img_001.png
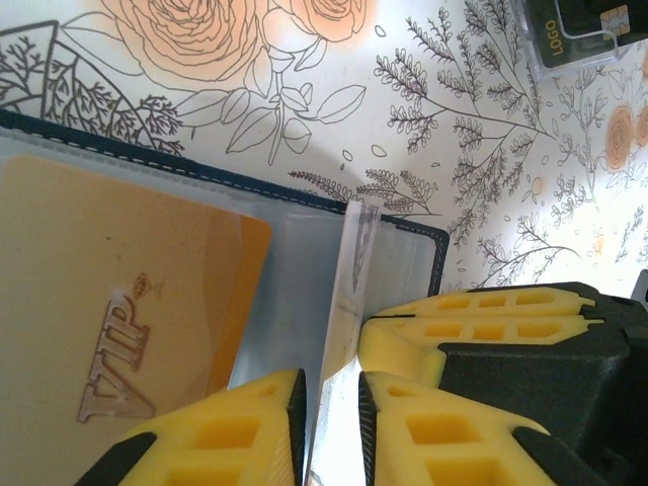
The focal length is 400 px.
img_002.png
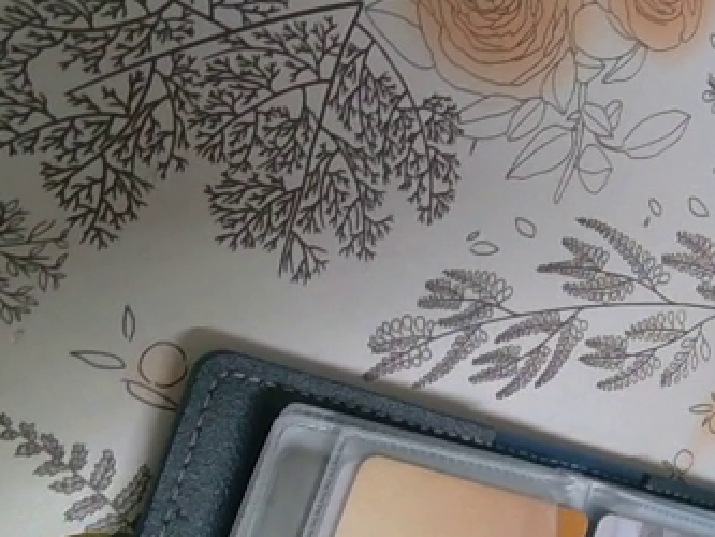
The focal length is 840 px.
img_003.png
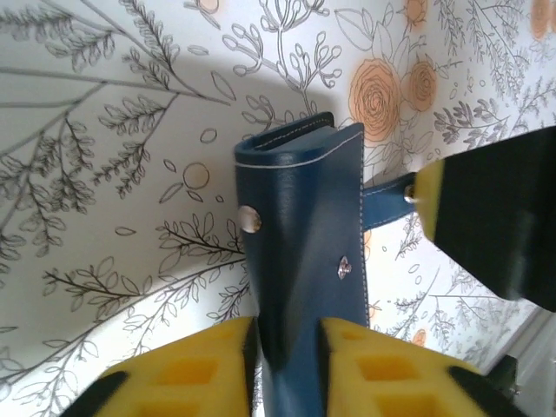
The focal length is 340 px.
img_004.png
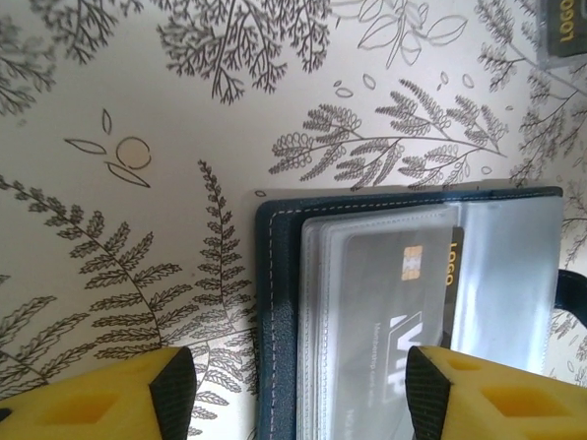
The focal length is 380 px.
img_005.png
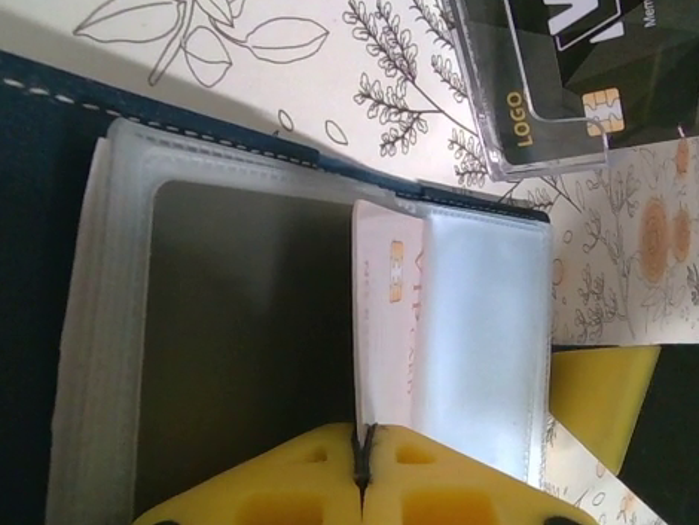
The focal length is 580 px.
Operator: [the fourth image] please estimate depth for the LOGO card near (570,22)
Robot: I'd estimate 15.1 centimeters.
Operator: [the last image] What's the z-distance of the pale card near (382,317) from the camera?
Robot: The depth is 11.5 centimeters.
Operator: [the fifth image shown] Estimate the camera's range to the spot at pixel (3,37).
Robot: It's roughly 7.6 centimeters from the lens.
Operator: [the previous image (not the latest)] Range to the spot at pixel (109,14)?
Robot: It's 8.0 centimeters away.
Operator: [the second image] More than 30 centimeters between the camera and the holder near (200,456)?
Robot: No.
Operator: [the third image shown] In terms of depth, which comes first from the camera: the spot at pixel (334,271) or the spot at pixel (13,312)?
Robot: The spot at pixel (13,312).
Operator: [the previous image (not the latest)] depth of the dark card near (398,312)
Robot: Its depth is about 12.3 centimeters.
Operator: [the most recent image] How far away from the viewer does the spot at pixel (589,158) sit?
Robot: About 14.9 centimeters.
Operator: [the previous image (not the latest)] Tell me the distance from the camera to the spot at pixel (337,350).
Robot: About 11.2 centimeters from the camera.
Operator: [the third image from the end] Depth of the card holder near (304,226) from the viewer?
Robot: About 9.4 centimeters.
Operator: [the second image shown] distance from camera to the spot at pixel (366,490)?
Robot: Close to 13.8 centimeters.
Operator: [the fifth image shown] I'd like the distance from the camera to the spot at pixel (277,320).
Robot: 10.5 centimeters.
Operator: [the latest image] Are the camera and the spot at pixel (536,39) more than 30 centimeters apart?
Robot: No.
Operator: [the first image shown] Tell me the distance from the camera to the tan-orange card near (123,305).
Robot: Approximately 8.3 centimeters.
